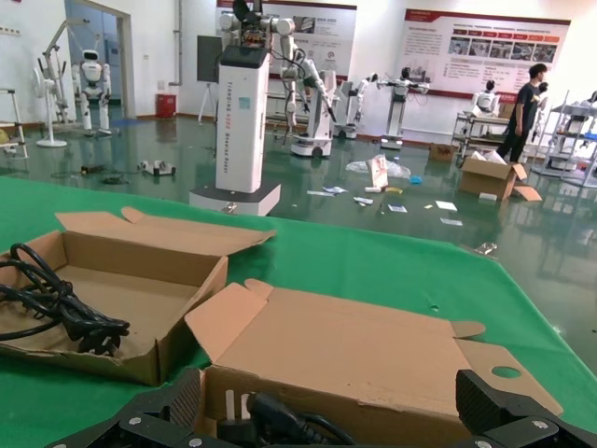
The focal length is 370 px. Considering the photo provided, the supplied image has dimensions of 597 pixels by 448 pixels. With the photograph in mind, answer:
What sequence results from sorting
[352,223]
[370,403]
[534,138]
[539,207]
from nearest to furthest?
[370,403], [352,223], [539,207], [534,138]

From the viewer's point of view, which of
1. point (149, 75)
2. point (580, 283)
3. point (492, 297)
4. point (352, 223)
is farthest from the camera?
point (149, 75)

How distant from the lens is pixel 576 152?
5.368 meters

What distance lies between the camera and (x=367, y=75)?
6548mm

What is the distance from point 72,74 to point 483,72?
21.148 feet

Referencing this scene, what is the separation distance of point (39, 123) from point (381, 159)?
4575 mm

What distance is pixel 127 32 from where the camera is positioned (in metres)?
5.843

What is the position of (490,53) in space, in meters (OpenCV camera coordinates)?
(3.136, -2.853, 5.981)

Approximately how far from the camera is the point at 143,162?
4.136m

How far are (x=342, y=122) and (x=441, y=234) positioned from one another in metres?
4.283

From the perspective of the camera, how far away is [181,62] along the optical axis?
22.118 feet

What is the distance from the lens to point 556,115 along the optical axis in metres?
5.683

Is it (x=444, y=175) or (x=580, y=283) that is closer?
(x=580, y=283)

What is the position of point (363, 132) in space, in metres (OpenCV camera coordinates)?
(1.168, -1.751, 6.802)

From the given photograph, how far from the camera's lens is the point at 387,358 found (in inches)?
13.88

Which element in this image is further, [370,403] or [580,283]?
[580,283]

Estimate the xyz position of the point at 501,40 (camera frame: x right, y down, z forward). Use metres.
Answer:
(3.274, -3.025, 5.891)

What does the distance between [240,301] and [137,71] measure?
271.36 inches

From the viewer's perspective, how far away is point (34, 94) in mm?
4766

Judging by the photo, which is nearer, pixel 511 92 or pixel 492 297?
pixel 492 297

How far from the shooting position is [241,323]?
380 mm

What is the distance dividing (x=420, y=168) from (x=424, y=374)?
5.729 metres

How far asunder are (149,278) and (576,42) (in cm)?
745.5
